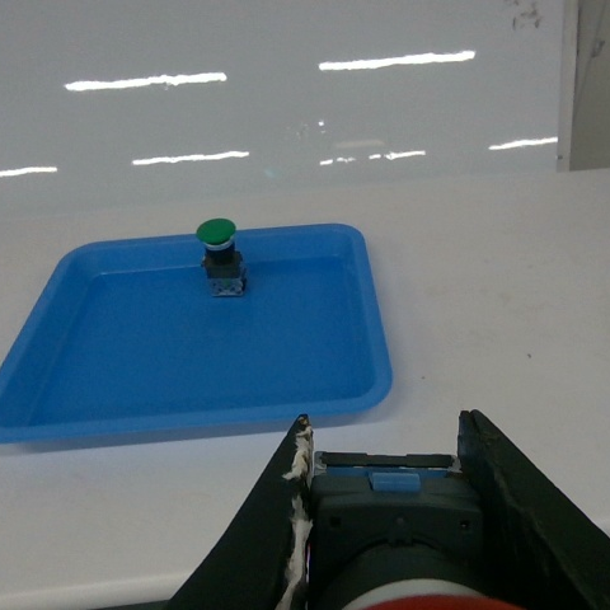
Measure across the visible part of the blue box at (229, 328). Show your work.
Actual size ≈ 33.2 cm
Endpoints: (10, 350), (379, 313)
Size in the image = √((379 − 10)² + (350 − 313)²) = 371 px
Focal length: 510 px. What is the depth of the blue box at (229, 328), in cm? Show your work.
Depth = focal length × actual size / size in the image = 510 × 33.2 / 371 = 45.6 cm
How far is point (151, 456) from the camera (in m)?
0.405
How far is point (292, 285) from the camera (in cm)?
54.8
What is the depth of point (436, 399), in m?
0.434
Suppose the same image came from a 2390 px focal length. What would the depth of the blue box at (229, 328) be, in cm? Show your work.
Depth = focal length × actual size / size in the image = 2390 × 33.2 / 371 = 213.9 cm
